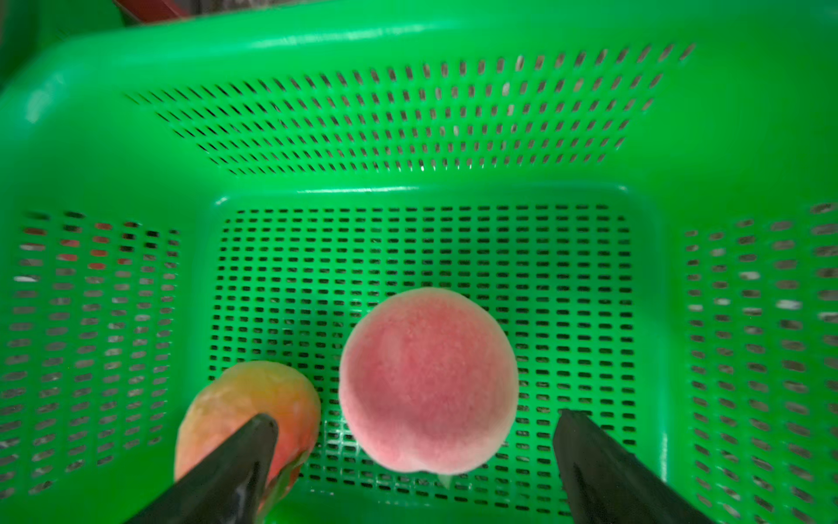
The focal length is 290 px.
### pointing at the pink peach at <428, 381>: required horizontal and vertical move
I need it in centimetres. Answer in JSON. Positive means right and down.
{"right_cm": 0.3, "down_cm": -0.1}

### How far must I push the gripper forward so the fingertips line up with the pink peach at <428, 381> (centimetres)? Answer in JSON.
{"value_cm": 1.6}

